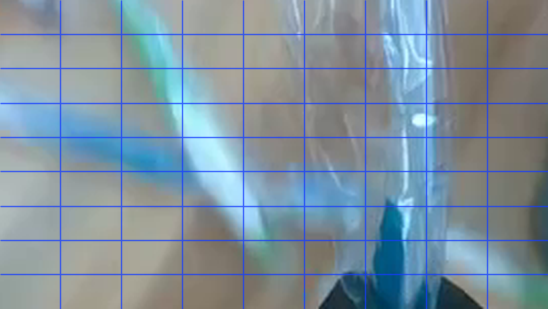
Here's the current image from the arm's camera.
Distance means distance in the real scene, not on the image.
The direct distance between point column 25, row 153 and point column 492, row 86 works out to 7.6 inches.
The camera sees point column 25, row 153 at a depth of 9.4 inches.
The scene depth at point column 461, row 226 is 10.6 inches.
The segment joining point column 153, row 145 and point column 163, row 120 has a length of 0.4 inches.
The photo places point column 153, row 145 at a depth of 9.7 inches.
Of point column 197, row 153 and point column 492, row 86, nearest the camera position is point column 197, row 153.
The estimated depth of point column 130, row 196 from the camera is 9.5 inches.
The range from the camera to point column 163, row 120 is 9.8 inches.
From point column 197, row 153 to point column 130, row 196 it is 1.1 inches.
